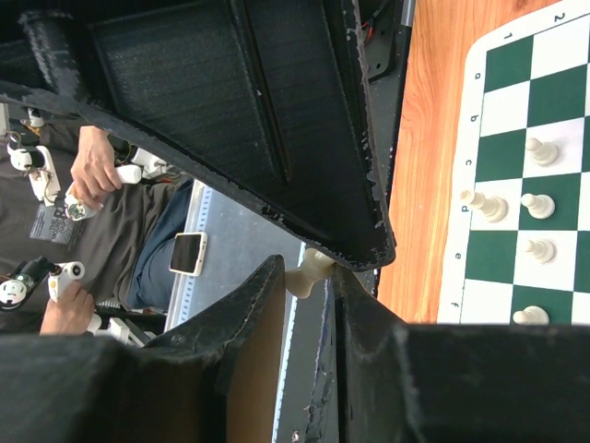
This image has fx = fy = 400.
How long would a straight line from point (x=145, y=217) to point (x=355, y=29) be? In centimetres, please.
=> 113.1 cm
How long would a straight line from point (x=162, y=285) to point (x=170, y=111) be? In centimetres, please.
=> 92.4 cm
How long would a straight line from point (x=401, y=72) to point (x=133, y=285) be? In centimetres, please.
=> 91.2 cm
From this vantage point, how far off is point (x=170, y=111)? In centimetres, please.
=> 9.4 cm
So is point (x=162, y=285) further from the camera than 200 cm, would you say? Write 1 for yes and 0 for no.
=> 0
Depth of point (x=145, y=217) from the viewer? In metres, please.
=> 1.133 m
